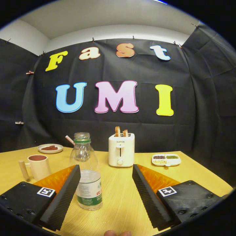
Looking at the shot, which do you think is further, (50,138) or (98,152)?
(50,138)

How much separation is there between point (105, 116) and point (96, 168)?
68.3cm

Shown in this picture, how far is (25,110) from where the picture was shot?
93.5 cm

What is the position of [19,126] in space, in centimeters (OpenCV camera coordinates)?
(-114.3, 10.2, 85.7)

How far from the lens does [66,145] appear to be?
0.865 meters

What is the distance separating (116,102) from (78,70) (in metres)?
0.556

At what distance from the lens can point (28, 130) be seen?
919 mm

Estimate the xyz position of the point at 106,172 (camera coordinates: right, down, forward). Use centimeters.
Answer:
(-4.1, 25.9, 39.0)

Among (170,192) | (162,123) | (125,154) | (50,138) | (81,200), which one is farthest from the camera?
(50,138)

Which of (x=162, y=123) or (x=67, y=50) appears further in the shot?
(x=67, y=50)

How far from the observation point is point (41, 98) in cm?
94.7

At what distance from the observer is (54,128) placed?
0.885 m

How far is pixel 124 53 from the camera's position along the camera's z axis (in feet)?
2.921

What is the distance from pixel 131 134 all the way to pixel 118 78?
0.573 m

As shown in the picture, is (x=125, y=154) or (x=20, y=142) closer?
(x=125, y=154)

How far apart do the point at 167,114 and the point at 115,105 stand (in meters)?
0.420

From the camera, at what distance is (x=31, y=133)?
3.014 ft

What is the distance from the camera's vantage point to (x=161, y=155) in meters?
0.530

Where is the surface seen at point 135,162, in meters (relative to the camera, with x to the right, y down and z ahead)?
(0.095, 0.261, 0.502)

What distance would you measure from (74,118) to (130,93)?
0.515 m

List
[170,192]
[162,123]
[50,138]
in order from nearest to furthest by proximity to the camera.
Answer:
[170,192], [162,123], [50,138]

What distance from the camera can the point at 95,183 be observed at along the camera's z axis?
6.12 inches

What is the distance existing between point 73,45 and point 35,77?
688 millimetres
